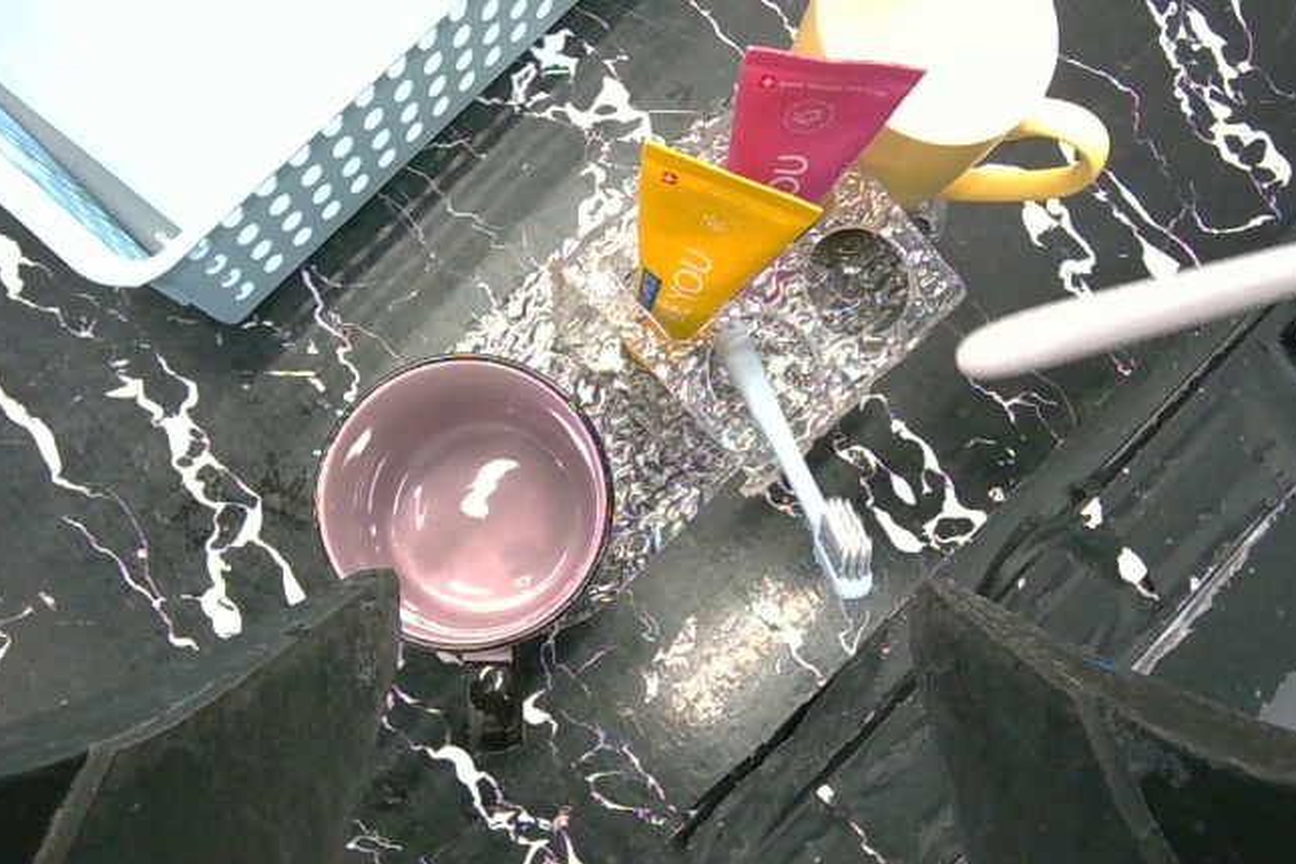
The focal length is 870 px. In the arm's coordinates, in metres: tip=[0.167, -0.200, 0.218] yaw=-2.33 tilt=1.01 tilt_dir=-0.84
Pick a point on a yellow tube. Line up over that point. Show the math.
Yellow tube: pixel (720, 222)
Spot straight below the gripper: (594, 596)
Error right in the picture ≈ 0.026 m
Error up in the picture ≈ 0.098 m
Picture right, in the arm's axes = (cos(yaw), sin(yaw)) = (cos(-2.33), sin(-2.33)) = (-0.688, -0.725)
Picture up, in the arm's axes = (-sin(yaw), cos(yaw)) = (0.725, -0.688)
Move = error right * picture right + error up * picture up = 0.026 * (-0.688, -0.725) + 0.098 * (0.725, -0.688) = (0.053, -0.086) m
New position = tip + move = (0.167, -0.200) + (0.053, -0.086) = (0.220, -0.286) m
Distance to move = sqrt(0.053^2 + (-0.086)^2) = 0.101 m
Lined up before moving (within 0.02 m)? 0.101 >= 0.02, so no
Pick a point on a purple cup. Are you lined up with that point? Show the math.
Purple cup: pixel (465, 501)
Spot straight below the gripper: (594, 596)
Error right in the picture ≈ -0.049 m
Error up in the picture ≈ 0.034 m
Picture right, in the arm's axes = (cos(yaw), sin(yaw)) = (cos(-2.33), sin(-2.33)) = (-0.688, -0.725)
Picture up, in the arm's axes = (-sin(yaw), cos(yaw)) = (0.725, -0.688)
Move = error right * picture right + error up * picture up = -0.049 * (-0.688, -0.725) + 0.034 * (0.725, -0.688) = (0.058, 0.012) m
New position = tip + move = (0.167, -0.200) + (0.058, 0.012) = (0.225, -0.188) m
Distance to move = sqrt(0.058^2 + 0.012^2) = 0.059 m
Lined up (within 0.02 m)? 0.059 >= 0.02, so no
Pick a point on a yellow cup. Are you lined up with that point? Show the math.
Yellow cup: pixel (985, 41)
Spot straight below the gripper: (594, 596)
Error right in the picture ≈ 0.119 m
Error up in the picture ≈ 0.177 m
Picture right, in the arm's axes = (cos(yaw), sin(yaw)) = (cos(-2.33), sin(-2.33)) = (-0.688, -0.725)
Picture up, in the arm's axes = (-sin(yaw), cos(yaw)) = (0.725, -0.688)
Move = error right * picture right + error up * picture up = 0.119 * (-0.688, -0.725) + 0.177 * (0.725, -0.688) = (0.046, -0.208) m
New position = tip + move = (0.167, -0.200) + (0.046, -0.208) = (0.213, -0.408) m
Distance to move = sqrt(0.046^2 + (-0.208)^2) = 0.213 m
Lined up (within 0.02 m)? 0.213 >= 0.02, so no
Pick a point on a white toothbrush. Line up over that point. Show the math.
White toothbrush: pixel (838, 531)
Spot straight below the gripper: (594, 596)
Error right in the picture ≈ 0.051 m
Error up in the picture ≈ 0.015 m
Picture right, in the arm's axes = (cos(yaw), sin(yaw)) = (cos(-2.33), sin(-2.33)) = (-0.688, -0.725)
Picture up, in the arm's axes = (-sin(yaw), cos(yaw)) = (0.725, -0.688)
Move = error right * picture right + error up * picture up = 0.051 * (-0.688, -0.725) + 0.015 * (0.725, -0.688) = (-0.024, -0.047) m
New position = tip + move = (0.167, -0.200) + (-0.024, -0.047) = (0.143, -0.247) m
Distance to move = sqrt((-0.024)^2 + (-0.047)^2) = 0.053 m
Lined up before moving (within 0.02 m)? 0.053 >= 0.02, so no
